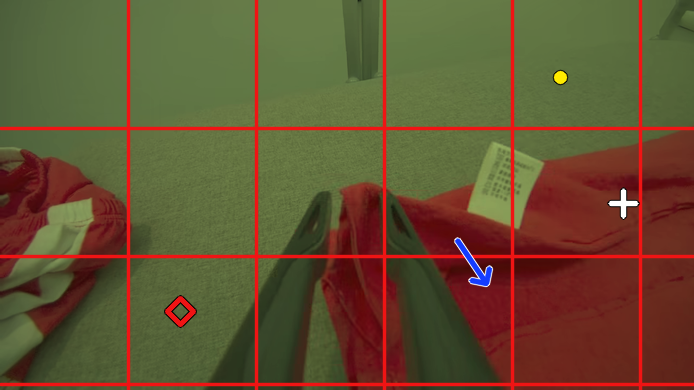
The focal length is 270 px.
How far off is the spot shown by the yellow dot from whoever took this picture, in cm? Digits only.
29.8
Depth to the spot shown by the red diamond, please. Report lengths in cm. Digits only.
14.1
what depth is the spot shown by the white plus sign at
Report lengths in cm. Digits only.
16.2
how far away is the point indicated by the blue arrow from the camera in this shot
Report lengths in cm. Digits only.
13.6
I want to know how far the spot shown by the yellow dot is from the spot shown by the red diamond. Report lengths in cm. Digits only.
42.1
